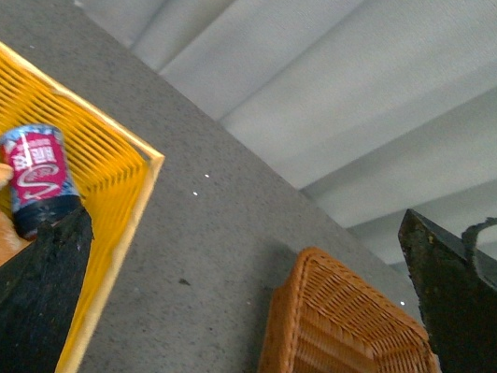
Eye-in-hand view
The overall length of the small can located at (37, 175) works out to 7.3 cm.
